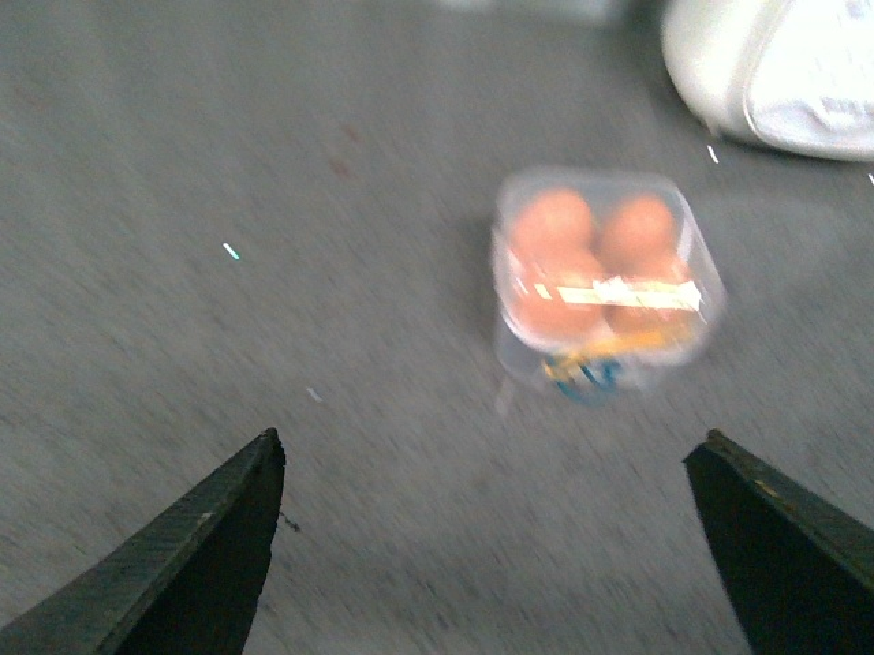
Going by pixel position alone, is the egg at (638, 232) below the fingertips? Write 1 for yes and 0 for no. 0
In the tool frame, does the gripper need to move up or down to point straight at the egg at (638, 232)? down
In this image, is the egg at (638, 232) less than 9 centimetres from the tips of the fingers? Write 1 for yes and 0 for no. 0
